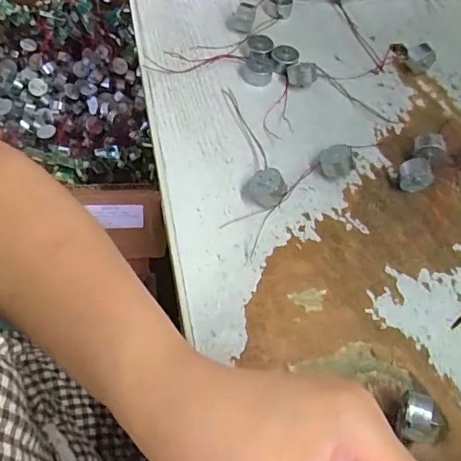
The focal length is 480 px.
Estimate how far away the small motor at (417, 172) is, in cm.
34.1
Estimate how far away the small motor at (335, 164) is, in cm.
34.7
